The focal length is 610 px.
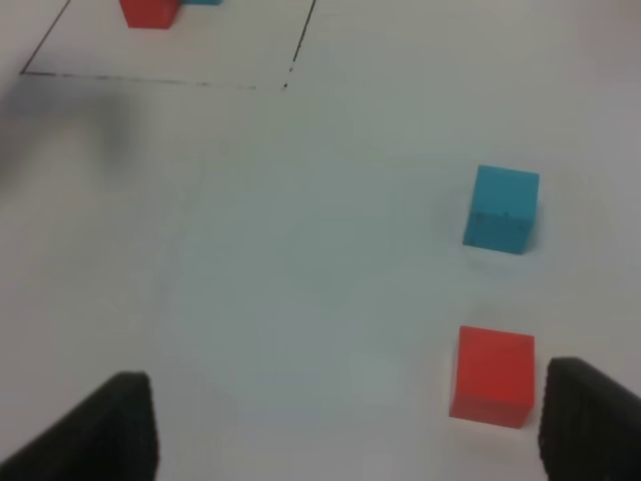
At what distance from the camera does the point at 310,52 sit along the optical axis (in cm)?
54.6

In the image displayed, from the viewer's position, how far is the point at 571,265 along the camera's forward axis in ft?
1.32

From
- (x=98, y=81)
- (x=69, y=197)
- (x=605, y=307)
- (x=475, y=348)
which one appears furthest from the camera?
(x=98, y=81)

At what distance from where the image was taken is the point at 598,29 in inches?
21.63

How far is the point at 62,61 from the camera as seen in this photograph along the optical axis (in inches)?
21.66

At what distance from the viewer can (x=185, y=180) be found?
0.46 metres

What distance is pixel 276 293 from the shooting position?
0.40m

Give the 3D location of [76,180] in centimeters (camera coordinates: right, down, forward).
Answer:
(-18.6, -4.6, 46.4)

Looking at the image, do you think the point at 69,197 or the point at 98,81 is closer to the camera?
the point at 69,197

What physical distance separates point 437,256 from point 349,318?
0.08 metres

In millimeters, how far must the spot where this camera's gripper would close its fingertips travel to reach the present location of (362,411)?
241

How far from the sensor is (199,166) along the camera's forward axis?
46.9cm

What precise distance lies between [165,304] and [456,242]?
19.9 cm

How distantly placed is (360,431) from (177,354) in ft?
0.40

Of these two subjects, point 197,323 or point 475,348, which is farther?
point 197,323

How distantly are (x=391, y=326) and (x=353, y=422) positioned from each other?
0.07m

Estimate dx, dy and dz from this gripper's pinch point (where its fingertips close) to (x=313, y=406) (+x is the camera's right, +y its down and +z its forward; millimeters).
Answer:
(-8, 65, 233)

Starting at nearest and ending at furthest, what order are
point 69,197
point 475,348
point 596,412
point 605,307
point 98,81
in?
point 596,412, point 475,348, point 605,307, point 69,197, point 98,81

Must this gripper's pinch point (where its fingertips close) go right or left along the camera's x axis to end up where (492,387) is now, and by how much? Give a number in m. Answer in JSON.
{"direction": "right", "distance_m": 0.086}

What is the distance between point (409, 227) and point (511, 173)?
0.251 feet

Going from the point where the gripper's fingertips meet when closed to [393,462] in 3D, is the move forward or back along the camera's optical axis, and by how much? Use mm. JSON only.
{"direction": "forward", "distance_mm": 214}

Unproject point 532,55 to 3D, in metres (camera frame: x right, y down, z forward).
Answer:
(0.181, -0.160, 0.531)

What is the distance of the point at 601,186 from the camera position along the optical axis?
44.2cm

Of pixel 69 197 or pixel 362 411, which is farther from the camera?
pixel 69 197

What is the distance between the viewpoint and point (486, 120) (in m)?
0.49

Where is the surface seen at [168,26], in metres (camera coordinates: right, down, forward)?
(-0.144, -0.201, 0.575)

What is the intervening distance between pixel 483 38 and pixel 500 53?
0.97 inches
